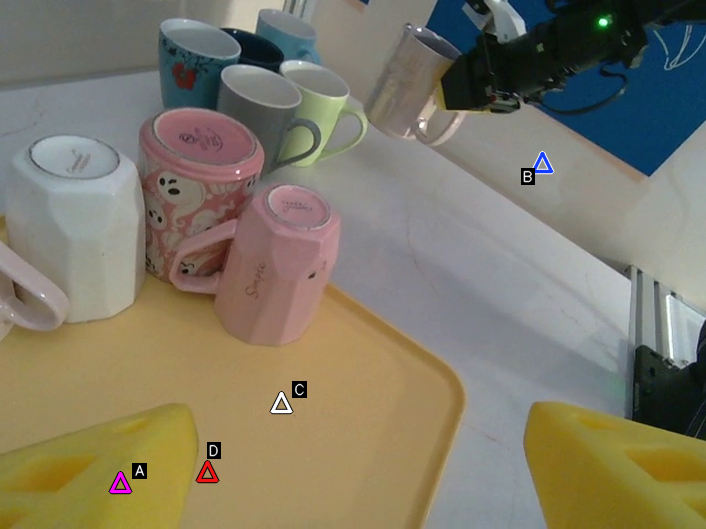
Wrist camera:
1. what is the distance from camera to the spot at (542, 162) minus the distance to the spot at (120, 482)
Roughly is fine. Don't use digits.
Sixty-three centimetres
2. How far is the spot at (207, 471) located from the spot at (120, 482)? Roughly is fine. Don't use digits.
Twenty-three centimetres
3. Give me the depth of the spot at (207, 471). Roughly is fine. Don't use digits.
Twenty-seven centimetres
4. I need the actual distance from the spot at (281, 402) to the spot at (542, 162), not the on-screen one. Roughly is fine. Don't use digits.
Fifty-nine centimetres
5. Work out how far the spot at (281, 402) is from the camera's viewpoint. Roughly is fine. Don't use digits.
Thirty-one centimetres
